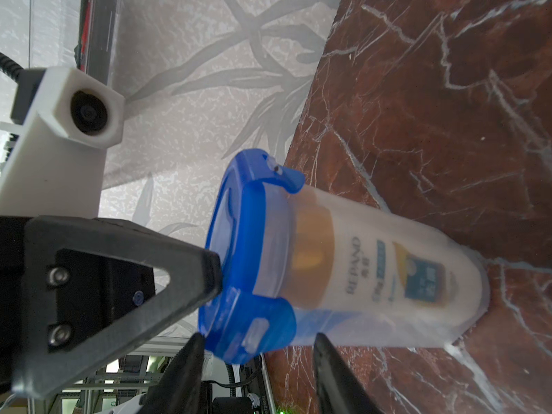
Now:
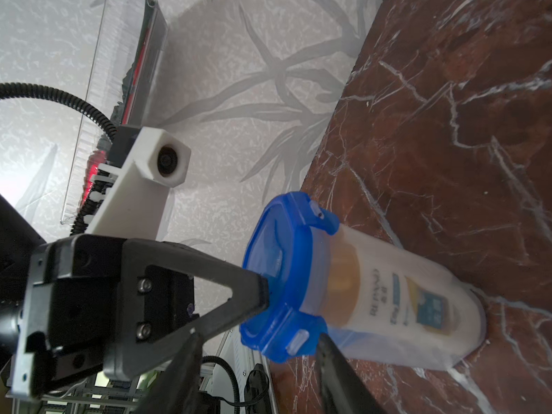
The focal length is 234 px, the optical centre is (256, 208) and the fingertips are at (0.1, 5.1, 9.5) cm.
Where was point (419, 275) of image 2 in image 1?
[409, 240]
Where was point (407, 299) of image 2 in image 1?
[395, 270]
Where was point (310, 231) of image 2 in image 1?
[263, 189]
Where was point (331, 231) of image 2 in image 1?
[292, 189]
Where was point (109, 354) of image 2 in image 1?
[18, 369]
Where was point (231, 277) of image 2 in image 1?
[168, 257]
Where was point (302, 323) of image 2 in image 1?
[258, 310]
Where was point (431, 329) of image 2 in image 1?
[422, 303]
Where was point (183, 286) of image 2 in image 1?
[125, 271]
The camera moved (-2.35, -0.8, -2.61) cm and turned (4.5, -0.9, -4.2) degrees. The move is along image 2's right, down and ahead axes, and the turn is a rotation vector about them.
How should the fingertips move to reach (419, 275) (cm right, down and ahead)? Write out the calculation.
Same point in image 1: (409, 240)
Lens distortion: small
With the camera's turn undone = (409, 240) rotated by (-4.5, 0.9, 4.2) degrees = (413, 271)
Disparity in x = 413 - 419 = -6 px, too small to triangulate
Depth by eye: about 14.3 cm
Right of the camera: about 10.0 cm
Down from the camera: about 3.8 cm
Offset = (right, down, depth) - fingertips = (10.0, 3.8, 14.3) - (0.1, 5.1, 9.5) = (9.9, -1.3, 4.8) cm
Between the fingers? no
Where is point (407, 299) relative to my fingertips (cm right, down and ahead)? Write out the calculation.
Same point in image 1: (395, 270)
Lens distortion: small
With the camera's turn undone = (395, 270) rotated by (-4.5, 0.9, 4.2) degrees = (398, 301)
Disparity in x = 398 - 407 = -9 px, too small to triangulate
Depth by eye: about 13.1 cm
Right of the camera: about 8.5 cm
Down from the camera: about 4.7 cm
Offset = (right, down, depth) - fingertips = (8.5, 4.7, 13.1) - (0.1, 5.1, 9.5) = (8.4, -0.4, 3.6) cm
Between the fingers? no
